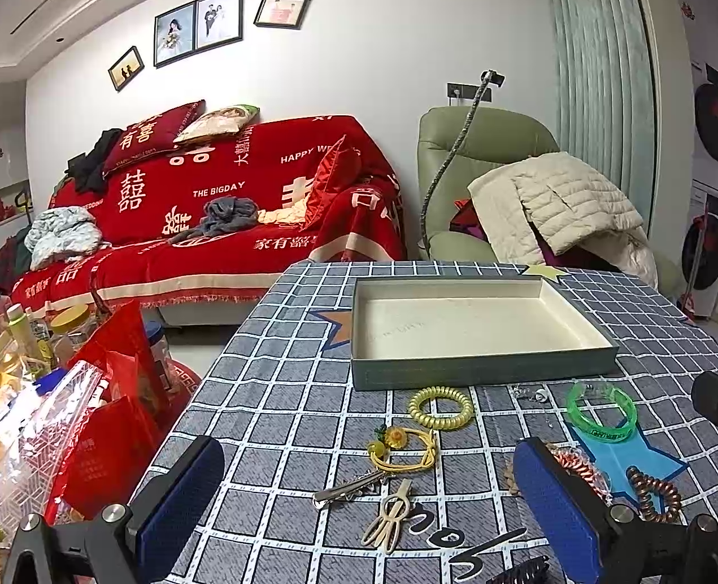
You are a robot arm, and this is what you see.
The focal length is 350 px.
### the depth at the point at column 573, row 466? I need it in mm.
about 193 mm

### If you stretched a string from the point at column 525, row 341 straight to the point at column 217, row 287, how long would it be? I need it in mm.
about 1122 mm

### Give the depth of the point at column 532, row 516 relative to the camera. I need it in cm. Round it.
about 17 cm

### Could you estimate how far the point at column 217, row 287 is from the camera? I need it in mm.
about 1229 mm

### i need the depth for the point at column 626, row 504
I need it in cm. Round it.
about 16 cm

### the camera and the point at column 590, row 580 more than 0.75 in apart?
yes

